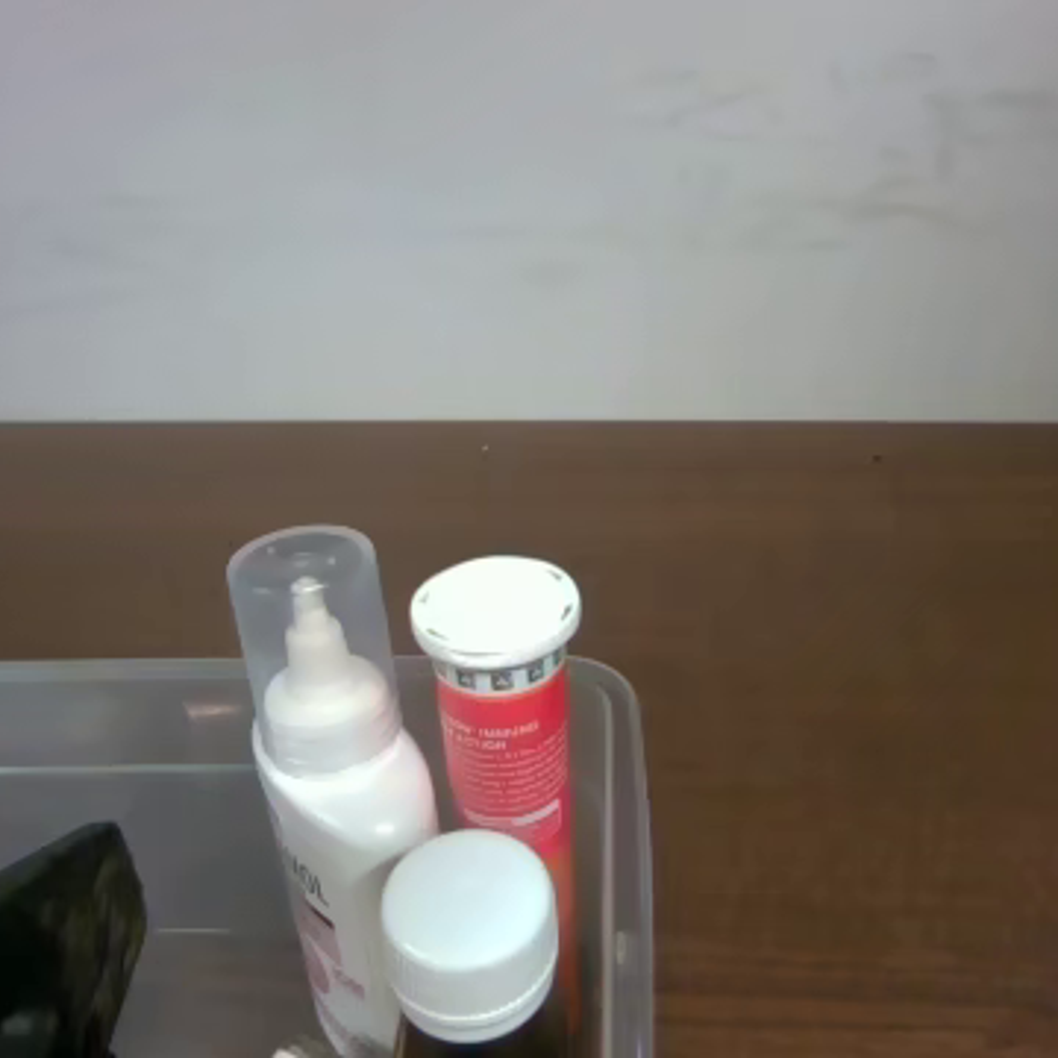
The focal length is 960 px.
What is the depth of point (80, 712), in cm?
25.3
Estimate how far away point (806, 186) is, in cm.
56.8
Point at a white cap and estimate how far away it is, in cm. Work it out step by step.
Location: (471, 924)
Endpoints: (386, 936), (556, 936)
Apparent size = 556 − 386 = 170 px
Actual size ≈ 2.9 cm
Distance from the camera = focal length × actual size ÷ apparent size = 960 × 2.9 ÷ 170 = 16.4 cm
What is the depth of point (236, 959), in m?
0.283
